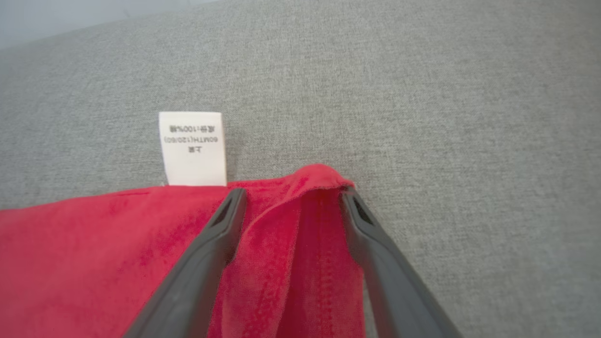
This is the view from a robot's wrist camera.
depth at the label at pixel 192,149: 10.4 cm
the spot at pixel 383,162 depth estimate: 11.0 cm
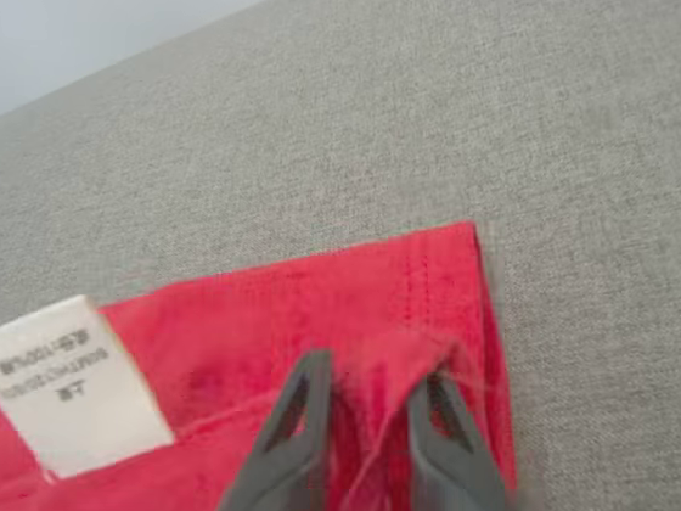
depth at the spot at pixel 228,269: 20.5 cm
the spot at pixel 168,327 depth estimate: 16.9 cm
